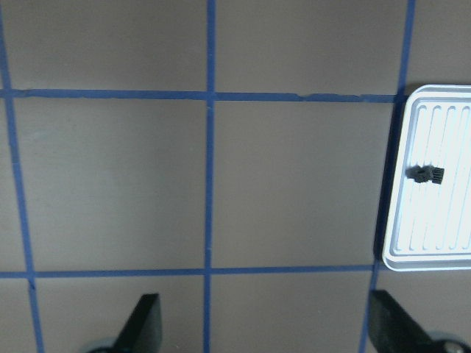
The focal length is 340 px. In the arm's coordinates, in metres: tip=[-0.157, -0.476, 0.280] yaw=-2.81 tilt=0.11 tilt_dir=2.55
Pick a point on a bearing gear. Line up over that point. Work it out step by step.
Bearing gear: at (427, 173)
Going straight down, the gripper lands at: (231, 177)
Offset right in the picture ≈ 0.255 m
Offset up in the picture ≈ -0.002 m
Picture right, in the arm's axes = (cos(yaw), sin(yaw)) = (cos(-2.81), sin(-2.81)) = (-0.946, -0.326)
Picture up, in the arm's axes = (-sin(yaw), cos(yaw)) = (0.326, -0.946)
Move = offset right × picture right + offset up × picture up = 0.255 × (-0.946, -0.326) + (-0.002) × (0.326, -0.946) = (-0.242, -0.081) m
Target = tip + move = (-0.157, -0.476) + (-0.242, -0.081) = (-0.399, -0.557) m
Length of the move = √((-0.242)² + (-0.081)²) = 0.255 m
Lined up before the move (within 0.02 m)? 0.255 ≥ 0.02, so no
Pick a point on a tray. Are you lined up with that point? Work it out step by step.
Tray: at (441, 238)
Going straight down, the gripper lands at: (231, 177)
Offset right in the picture ≈ 0.298 m
Offset up in the picture ≈ -0.103 m
Picture right, in the arm's axes = (cos(yaw), sin(yaw)) = (cos(-2.81), sin(-2.81)) = (-0.946, -0.326)
Picture up, in the arm's axes = (-sin(yaw), cos(yaw)) = (0.326, -0.946)
Move = offset right × picture right + offset up × picture up = 0.298 × (-0.946, -0.326) + (-0.103) × (0.326, -0.946) = (-0.315, 0.000) m
Target = tip + move = (-0.157, -0.476) + (-0.315, 0.000) = (-0.472, -0.476) m
Length of the move = √((-0.315)² + 0.000²) = 0.315 m
Lined up (within 0.02 m)? 0.315 ≥ 0.02, so no
